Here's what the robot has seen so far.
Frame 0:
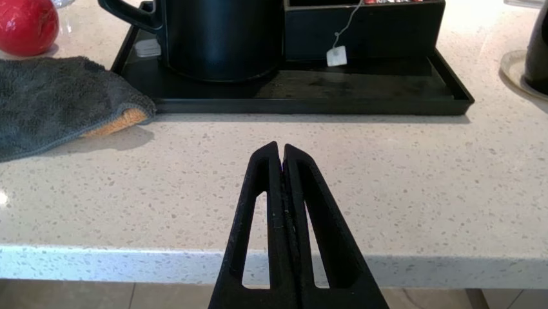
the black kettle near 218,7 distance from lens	39.0 centimeters.
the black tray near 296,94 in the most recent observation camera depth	42.0 centimeters.
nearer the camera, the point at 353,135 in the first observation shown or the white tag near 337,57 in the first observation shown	The point at 353,135 in the first observation shown.
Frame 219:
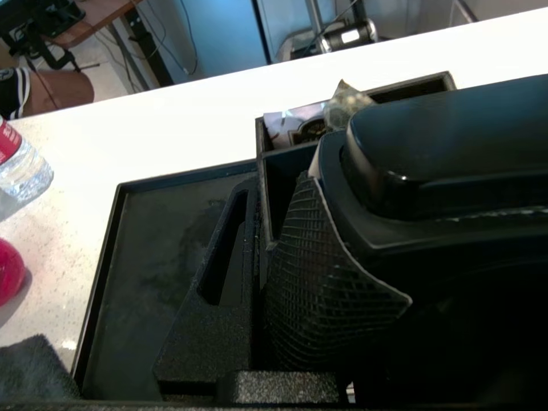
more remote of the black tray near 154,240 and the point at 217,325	The black tray near 154,240.
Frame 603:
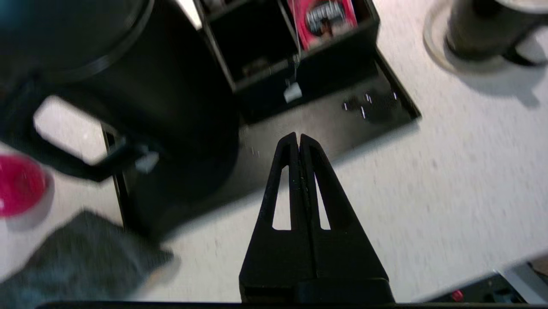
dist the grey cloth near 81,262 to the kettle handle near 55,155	15.4 centimeters.
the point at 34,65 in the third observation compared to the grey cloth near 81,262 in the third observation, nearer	The point at 34,65 in the third observation.
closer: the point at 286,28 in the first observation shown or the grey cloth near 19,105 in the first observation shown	The grey cloth near 19,105 in the first observation shown.
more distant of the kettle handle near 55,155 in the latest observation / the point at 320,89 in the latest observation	The point at 320,89 in the latest observation.
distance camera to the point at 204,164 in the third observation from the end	34.3 centimeters.
